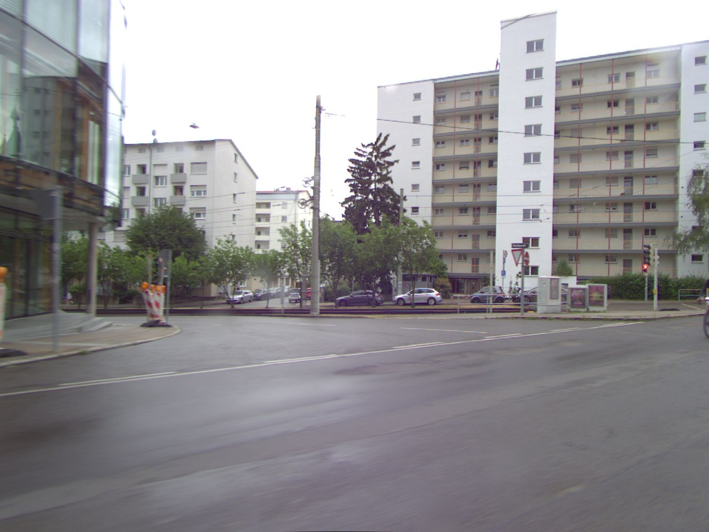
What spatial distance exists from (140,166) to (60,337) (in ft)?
180

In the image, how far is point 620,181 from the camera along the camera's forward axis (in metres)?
49.1

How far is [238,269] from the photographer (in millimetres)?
35923

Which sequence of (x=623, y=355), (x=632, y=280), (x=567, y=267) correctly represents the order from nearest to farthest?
(x=623, y=355), (x=632, y=280), (x=567, y=267)

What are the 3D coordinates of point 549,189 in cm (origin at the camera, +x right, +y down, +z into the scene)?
(1945, -731, 4422)

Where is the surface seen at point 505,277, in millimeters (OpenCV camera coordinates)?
(15515, 1140, 45335)

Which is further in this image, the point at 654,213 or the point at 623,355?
the point at 654,213

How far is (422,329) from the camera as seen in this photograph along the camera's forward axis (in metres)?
11.8

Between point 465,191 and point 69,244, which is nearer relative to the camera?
point 69,244

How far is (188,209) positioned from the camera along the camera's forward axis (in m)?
54.8

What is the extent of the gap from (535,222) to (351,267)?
2135 centimetres

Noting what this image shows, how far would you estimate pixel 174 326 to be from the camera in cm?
1392

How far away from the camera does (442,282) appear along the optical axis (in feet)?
153

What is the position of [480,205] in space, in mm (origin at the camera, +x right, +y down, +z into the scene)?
(15365, -7094, 53786)

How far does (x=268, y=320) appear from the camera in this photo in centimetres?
1697

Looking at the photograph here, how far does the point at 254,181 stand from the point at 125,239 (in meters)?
20.3

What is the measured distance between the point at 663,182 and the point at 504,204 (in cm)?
1778

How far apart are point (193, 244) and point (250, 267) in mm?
16701

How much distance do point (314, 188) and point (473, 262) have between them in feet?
114

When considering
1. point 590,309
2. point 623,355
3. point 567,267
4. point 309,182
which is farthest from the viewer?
point 567,267

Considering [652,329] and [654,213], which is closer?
[652,329]

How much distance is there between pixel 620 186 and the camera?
49.1 meters

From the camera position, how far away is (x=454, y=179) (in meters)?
54.1
